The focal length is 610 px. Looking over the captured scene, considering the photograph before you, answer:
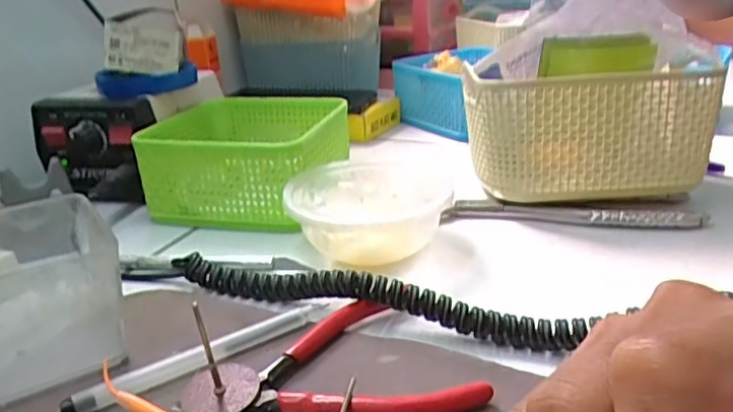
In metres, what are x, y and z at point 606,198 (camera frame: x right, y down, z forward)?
(0.163, -0.005, 0.416)

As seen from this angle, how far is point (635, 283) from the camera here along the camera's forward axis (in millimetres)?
369

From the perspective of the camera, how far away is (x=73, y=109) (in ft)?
1.495

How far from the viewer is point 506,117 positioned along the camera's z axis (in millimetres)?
399

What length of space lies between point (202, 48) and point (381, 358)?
0.472 m

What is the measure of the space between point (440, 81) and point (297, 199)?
26.3cm

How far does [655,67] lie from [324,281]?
0.922ft

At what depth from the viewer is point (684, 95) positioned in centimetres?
38.5

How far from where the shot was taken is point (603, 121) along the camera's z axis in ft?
1.292

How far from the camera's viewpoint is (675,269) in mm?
373

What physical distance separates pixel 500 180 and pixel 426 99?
0.207m

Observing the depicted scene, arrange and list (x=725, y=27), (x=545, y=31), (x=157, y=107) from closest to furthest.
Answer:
(x=545, y=31) → (x=157, y=107) → (x=725, y=27)

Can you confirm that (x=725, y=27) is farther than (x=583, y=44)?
Yes

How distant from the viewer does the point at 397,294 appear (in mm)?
307

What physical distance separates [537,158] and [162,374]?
263mm

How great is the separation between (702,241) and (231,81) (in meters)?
0.549

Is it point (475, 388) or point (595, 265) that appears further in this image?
point (595, 265)

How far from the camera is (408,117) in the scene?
0.633m

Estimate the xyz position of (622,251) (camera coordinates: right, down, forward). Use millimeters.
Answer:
(160, 28, 384)

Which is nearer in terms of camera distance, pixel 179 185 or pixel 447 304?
pixel 447 304

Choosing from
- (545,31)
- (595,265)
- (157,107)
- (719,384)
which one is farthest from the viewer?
(157,107)

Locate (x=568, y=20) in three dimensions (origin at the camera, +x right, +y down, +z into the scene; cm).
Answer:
(13.1, -12.1, 39.9)

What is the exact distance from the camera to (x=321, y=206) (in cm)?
36.5
